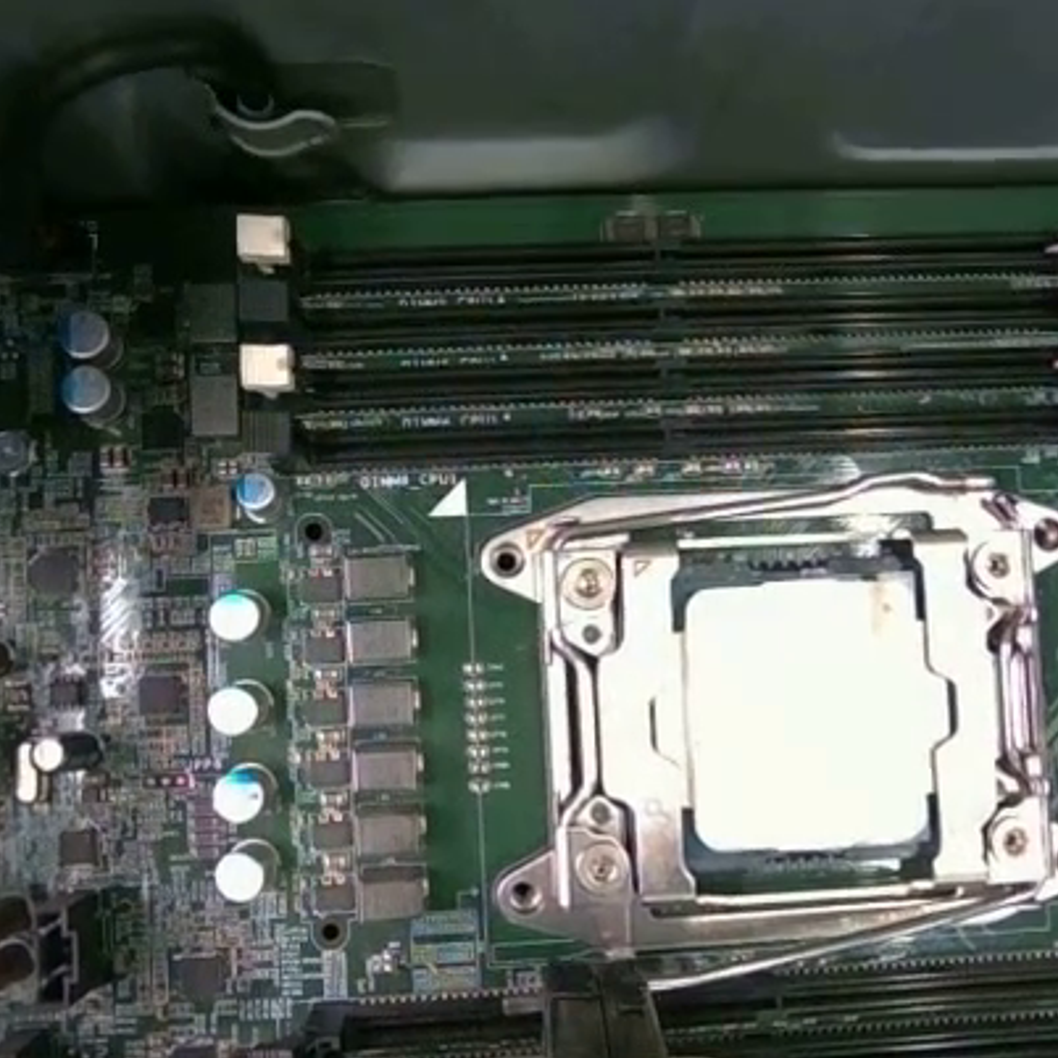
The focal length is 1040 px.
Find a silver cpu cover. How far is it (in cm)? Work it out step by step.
Position in the image: (798, 735)
Edge pixels: (548, 731), (1041, 697)
Size in pixels = sqrt((1041 - 548)**2 + (731 - 697)**2) = 494 px
Actual size ~ 8.3 cm
Distance from the camera = focal length * actual size / size in pixels = 1040 * 8.3 / 494 = 17.5 cm
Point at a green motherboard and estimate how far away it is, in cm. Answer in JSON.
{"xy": [453, 382], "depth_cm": 17.6}
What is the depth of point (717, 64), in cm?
14.9
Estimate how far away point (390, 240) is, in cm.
17.7
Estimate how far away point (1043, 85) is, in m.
0.156
